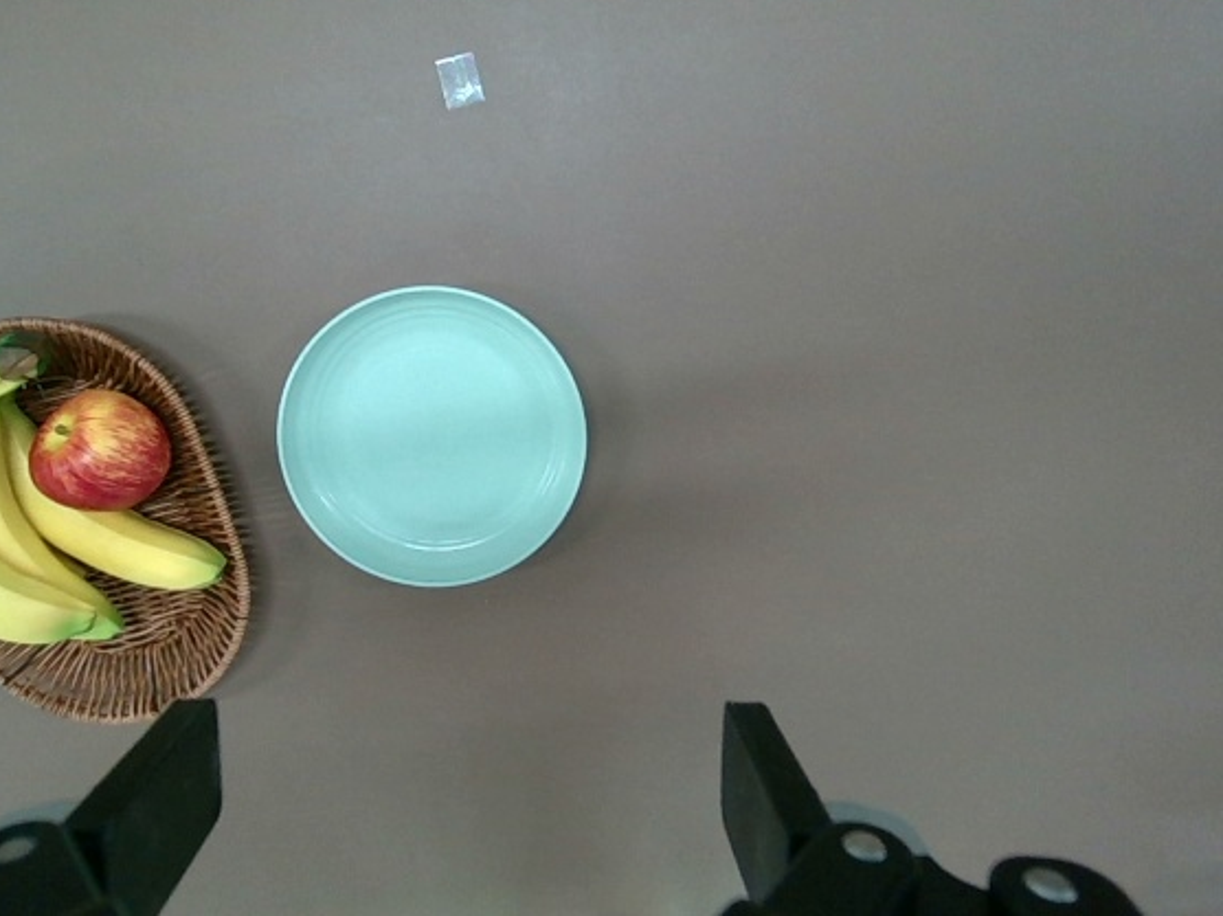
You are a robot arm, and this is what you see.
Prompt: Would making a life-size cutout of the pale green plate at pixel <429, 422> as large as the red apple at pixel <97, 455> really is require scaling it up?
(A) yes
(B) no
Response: B

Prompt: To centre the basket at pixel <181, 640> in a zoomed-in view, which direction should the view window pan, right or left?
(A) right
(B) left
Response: B

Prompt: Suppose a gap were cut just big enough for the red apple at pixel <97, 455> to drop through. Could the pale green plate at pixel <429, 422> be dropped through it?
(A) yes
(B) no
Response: B

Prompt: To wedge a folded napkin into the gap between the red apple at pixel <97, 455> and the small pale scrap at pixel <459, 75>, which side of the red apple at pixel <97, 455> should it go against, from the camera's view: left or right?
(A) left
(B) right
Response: B

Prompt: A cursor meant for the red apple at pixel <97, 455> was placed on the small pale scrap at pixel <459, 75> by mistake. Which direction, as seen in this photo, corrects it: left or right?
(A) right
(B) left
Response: B

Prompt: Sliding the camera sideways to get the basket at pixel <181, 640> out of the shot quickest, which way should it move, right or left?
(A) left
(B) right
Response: B

